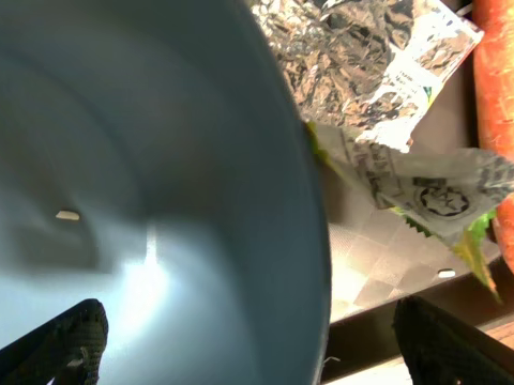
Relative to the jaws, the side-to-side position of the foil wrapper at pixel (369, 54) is 3.3cm right.
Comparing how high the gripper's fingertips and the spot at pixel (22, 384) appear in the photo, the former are higher.
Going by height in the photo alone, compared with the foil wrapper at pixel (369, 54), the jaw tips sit lower.
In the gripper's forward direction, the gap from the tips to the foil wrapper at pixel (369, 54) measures 3.0cm.
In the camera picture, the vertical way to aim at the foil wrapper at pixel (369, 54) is up.
